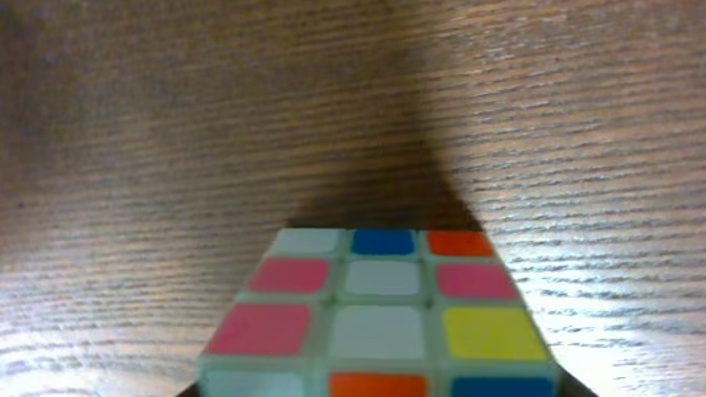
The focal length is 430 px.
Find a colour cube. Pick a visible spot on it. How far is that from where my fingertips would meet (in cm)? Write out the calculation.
Where the fingertips would meet: pixel (373, 382), depth ~ 9.5 cm
Colour cube: pixel (376, 363), depth ~ 6.6 cm
Forward = object depth - fingertip depth = 6.6 - 9.5 = -2.9 cm
Right of the fingertips ~ 0.0 cm
Down from the fingertips ~ -1.3 cm
Straight-line distance = sqrt(forward**2 + right**2 + down**2) = sqrt((-2.9)**2 + 0.0**2 + (-1.3)**2) = 3.2 cm
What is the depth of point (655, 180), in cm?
11.0
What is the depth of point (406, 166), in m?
0.111
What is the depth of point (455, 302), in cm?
8.2
